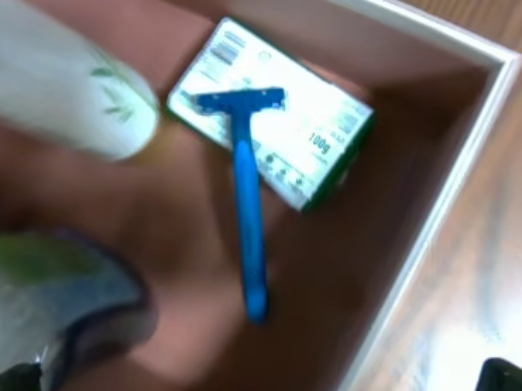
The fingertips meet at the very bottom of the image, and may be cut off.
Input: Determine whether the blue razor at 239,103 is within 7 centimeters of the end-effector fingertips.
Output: No
